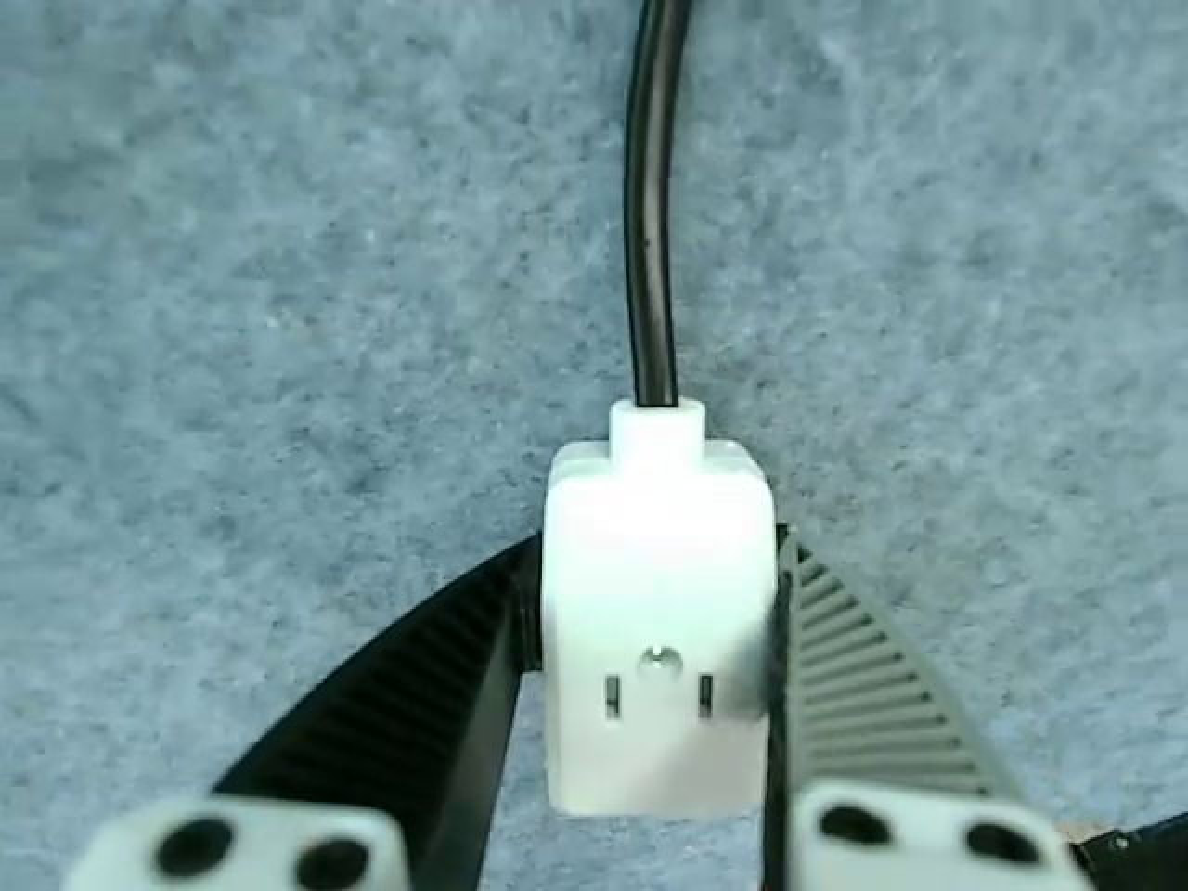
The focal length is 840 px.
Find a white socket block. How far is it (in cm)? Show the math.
Position in the image: (654, 557)
Endpoints: (540, 605), (770, 609)
Size in pixels = √((770 − 540)² + (609 − 605)²) = 230 px
True size ≈ 3.0 cm
Depth = focal length × true size / size in pixels = 840 × 3.0 / 230 = 11.0 cm
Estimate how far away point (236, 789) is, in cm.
7.9
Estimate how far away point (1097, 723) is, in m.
0.180
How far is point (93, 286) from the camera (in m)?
0.101
